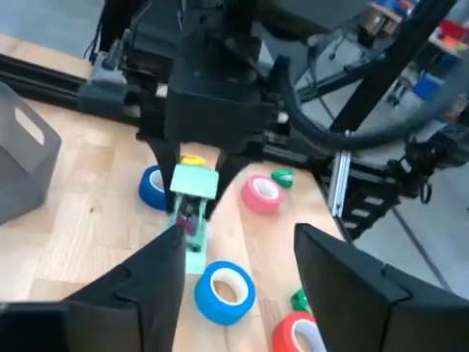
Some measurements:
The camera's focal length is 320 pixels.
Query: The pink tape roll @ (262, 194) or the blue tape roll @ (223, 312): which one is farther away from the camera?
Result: the pink tape roll
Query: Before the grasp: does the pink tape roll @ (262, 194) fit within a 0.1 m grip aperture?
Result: yes
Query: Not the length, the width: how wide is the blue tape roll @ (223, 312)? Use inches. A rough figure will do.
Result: 2 in
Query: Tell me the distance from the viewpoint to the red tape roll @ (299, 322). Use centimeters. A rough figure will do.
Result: 33 cm
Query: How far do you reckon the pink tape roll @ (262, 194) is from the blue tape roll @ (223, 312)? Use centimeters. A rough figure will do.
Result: 22 cm
